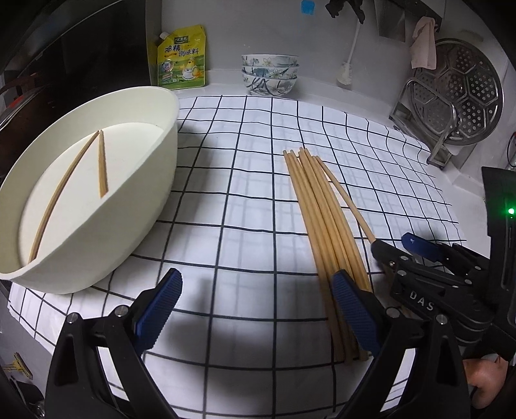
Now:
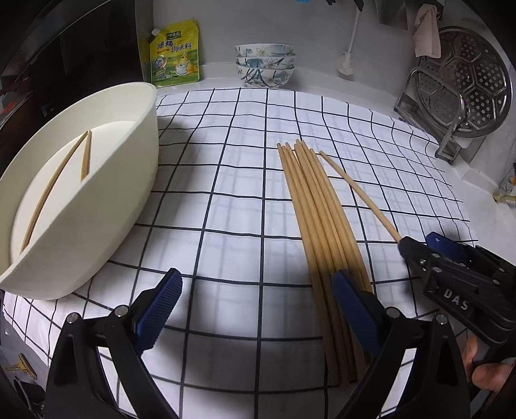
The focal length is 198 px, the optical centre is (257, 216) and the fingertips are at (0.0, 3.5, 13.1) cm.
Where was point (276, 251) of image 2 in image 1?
[287, 245]
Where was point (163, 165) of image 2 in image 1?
[179, 167]
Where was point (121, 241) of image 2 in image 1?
[144, 236]
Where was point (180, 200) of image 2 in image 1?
[199, 200]
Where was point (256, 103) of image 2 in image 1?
[262, 112]
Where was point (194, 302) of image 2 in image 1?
[217, 290]
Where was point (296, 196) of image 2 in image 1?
[302, 198]
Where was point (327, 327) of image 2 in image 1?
[331, 310]
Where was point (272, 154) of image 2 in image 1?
[279, 160]
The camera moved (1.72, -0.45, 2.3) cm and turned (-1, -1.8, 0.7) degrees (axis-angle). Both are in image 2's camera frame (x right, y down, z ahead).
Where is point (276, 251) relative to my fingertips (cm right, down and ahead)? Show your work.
In image 1: (287, 245)
Lens distortion: small
With the camera's turn undone = (287, 245) rotated by (1, 1.8, -0.7) degrees = (294, 241)
Shift in x = 294 - 276 = 18 px
Pixels from centre = 294 - 257 = 37 px
Depth = (focal length * move right - pixels from centre * move ahead) / shift = (198 * 1.72 - 37 * 2.3) / 18 = (340.56 - 85.1) / 18 = 255.46 / 18 = 14.2 cm
Right of the camera = (x - centre x) * depth / focal length = (276 - 257) * 14.2 / 198 = 1.4 cm
Down from the camera = (y - centre y) * depth / focal length = (251 - 216) * 14.2 / 198 = 2.5 cm
From the fingertips = (right, down, depth) - fingertips = (1.4, 2.5, 14.2) - (0.0, 3.5, 13.1) = (1.4, -1.0, 1.1) cm
Between the fingers? maybe
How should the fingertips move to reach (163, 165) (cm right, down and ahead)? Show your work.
In image 1: (179, 167)
Lens distortion: too large to triangulate
Depth: about 19.7 cm
Right of the camera: about -10.6 cm
Down from the camera: about -5.7 cm
From the fingertips = (right, down, depth) - fingertips = (-10.6, -5.7, 19.7) - (0.0, 3.5, 13.1) = (-10.6, -9.2, 6.6) cm
Between the fingers? no
